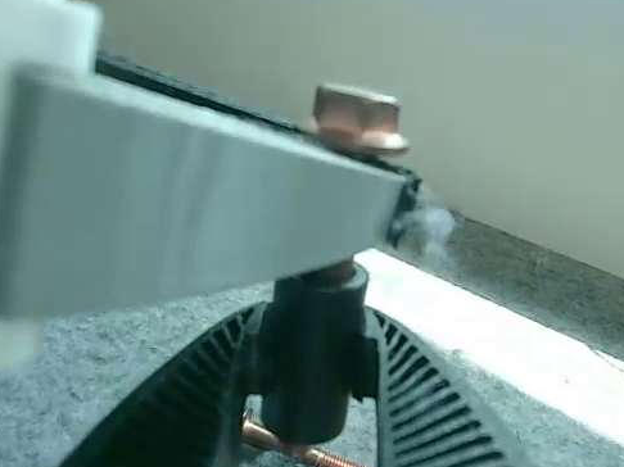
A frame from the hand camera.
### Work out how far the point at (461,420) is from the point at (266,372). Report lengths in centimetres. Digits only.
4.5

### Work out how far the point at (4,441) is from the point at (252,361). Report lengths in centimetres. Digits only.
20.1

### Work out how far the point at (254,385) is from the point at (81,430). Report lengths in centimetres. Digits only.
18.9

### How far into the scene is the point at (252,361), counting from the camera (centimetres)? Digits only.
11.5

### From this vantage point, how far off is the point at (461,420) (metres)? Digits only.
0.090

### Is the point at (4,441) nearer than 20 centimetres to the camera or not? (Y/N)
N

